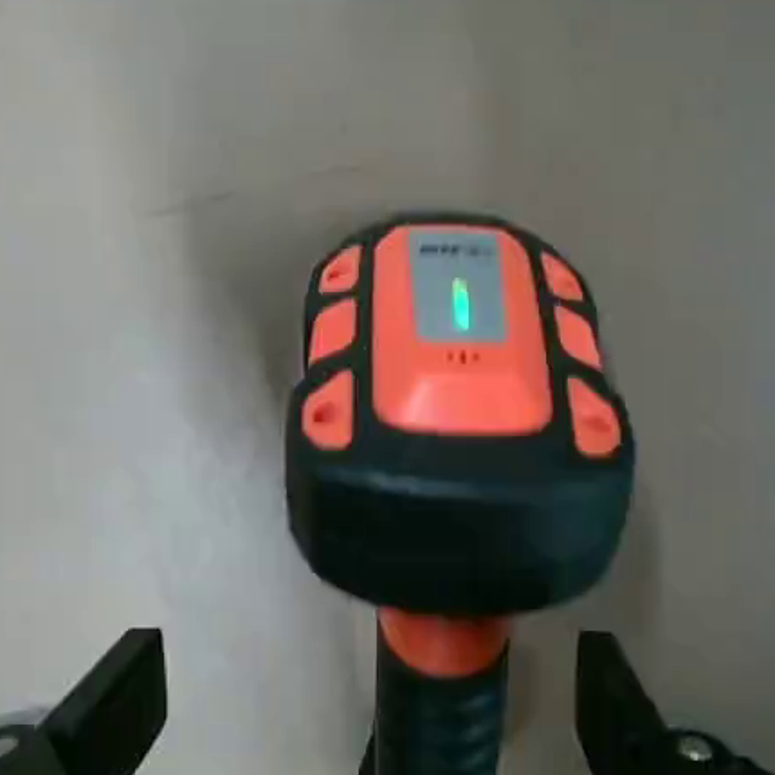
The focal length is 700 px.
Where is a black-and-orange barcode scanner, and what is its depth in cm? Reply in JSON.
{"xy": [458, 438], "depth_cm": 12.5}
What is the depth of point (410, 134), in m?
0.191
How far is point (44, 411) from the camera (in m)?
0.212
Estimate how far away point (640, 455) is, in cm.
21.8
